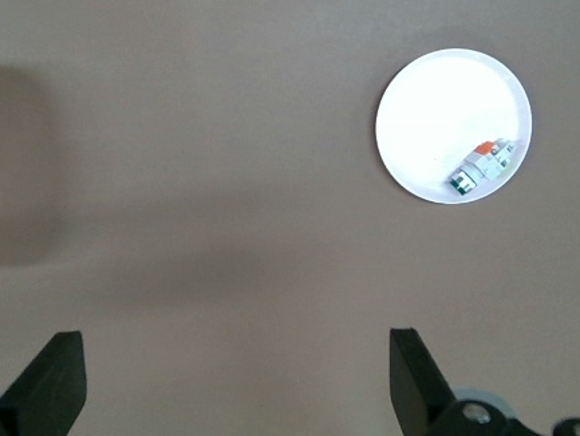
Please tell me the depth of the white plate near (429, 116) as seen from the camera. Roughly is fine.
628 mm from the camera.
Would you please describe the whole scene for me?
The photo looks down on a plain, greyish-brown surface with soft shadows and reflections. Near the upper right is a round white plate with a small white, orange and dark green object near its edge. Two dark gripper fingers reach in from the bottom of the view.
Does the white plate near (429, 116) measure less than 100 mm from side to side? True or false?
False
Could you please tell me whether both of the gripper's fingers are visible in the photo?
Yes, both are visible.
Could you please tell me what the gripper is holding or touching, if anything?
Nothing; it appears empty.
